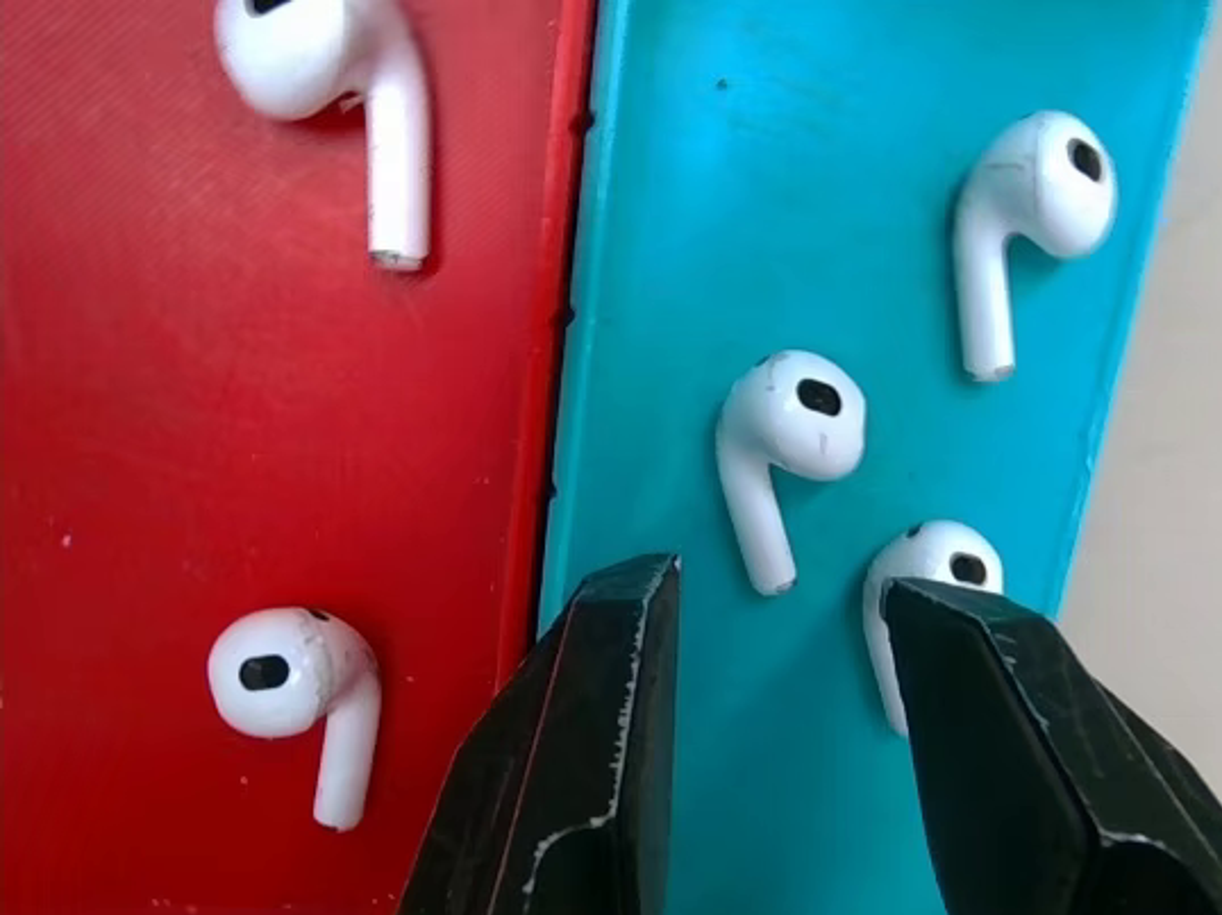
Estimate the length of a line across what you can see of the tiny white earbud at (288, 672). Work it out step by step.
Physical size ≈ 2.3 cm
Edges: (240, 619), (371, 764)
Size in the image = √((371 - 240)² + (764 - 619)²) = 195 px
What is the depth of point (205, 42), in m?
0.091
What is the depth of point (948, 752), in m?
0.081
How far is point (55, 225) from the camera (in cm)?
9.4
